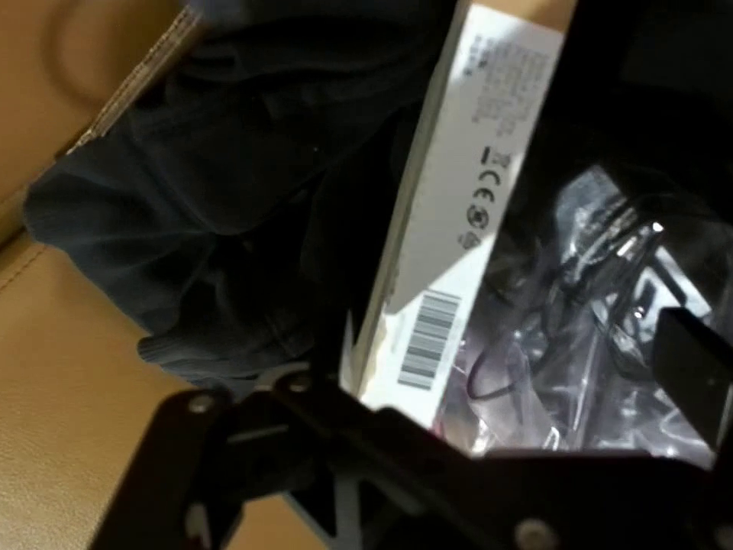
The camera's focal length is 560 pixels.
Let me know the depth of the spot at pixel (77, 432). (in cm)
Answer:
29.4 cm
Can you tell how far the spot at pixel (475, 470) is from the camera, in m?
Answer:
0.083 m
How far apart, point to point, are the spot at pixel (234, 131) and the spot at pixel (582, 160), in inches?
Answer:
5.9 in
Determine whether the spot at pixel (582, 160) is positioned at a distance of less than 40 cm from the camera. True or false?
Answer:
true
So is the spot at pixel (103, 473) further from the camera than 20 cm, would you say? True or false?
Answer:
true
